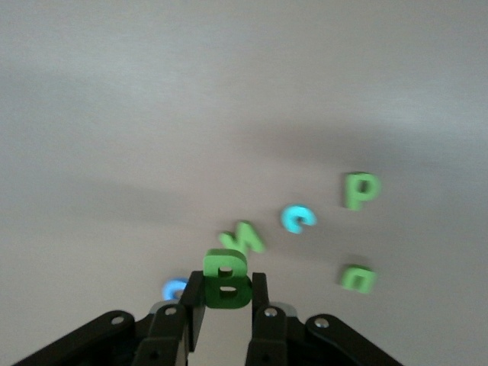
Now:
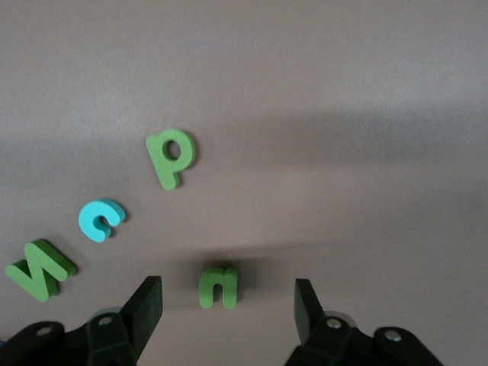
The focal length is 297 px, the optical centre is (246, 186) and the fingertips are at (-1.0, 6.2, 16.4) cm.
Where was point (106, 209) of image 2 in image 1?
[306, 213]
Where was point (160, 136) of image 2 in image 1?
[359, 176]
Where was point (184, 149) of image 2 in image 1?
[376, 190]
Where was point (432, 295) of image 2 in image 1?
out of view
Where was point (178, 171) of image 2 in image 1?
[362, 200]
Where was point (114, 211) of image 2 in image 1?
[311, 216]
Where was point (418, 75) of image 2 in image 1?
out of view
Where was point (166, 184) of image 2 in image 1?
[351, 207]
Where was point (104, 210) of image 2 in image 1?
[304, 213]
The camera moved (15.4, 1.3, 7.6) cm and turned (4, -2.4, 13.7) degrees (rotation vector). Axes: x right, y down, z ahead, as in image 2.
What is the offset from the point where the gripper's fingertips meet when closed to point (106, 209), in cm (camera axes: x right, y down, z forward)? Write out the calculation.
In image 1: (306, 213)
Lens distortion: small
Corrected for the turn = (306, 213) rotated by (-4, 2.4, -13.7) degrees = (327, 217)
Shift in x = 327 − 106 = 221 px
Pixels from centre = 327 − 246 = 81 px
Depth = (focal length × move right − pixels from centre × move ahead) ÷ shift = (297 × 15.4 − 81 × 7.6) ÷ 221 = (4573.8 − 615.6) ÷ 221 = 3958.2 ÷ 221 = 17.9 cm
Right of the camera = (x − centre x) × depth ÷ focal length = (106 − 246) × 17.9 ÷ 297 = -8.4 cm
Down from the camera = (y − centre y) × depth ÷ focal length = (209 − 186) × 17.9 ÷ 297 = 1.4 cm
From the fingertips = (right, down, depth) − fingertips = (-8.4, 1.4, 17.9) − (-1.0, 6.2, 16.4) = (-7.4, -4.8, 1.5) cm
Between the fingers? no
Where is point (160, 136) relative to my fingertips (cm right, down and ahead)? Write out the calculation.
In image 1: (359, 176)
Lens distortion: small
Corrected for the turn = (359, 176) rotated by (-4, 2.4, -13.7) degrees = (370, 168)
Shift in x = 370 − 160 = 210 px
Pixels from centre = 370 − 246 = 124 px
Depth = (focal length × move right − pixels from centre × move ahead) ÷ shift = (297 × 15.4 − 124 × 7.6) ÷ 210 = (4573.8 − 942.4) ÷ 210 = 3631.4 ÷ 210 = 17.3 cm
Right of the camera = (x − centre x) × depth ÷ focal length = (160 − 246) × 17.3 ÷ 297 = -5.0 cm
Down from the camera = (y − centre y) × depth ÷ focal length = (136 − 186) × 17.3 ÷ 297 = -2.9 cm
From the fingertips = (right, down, depth) − fingertips = (-5.0, -2.9, 17.3) − (-1.0, 6.2, 16.4) = (-4.0, -9.1, 0.9) cm
Between the fingers? no
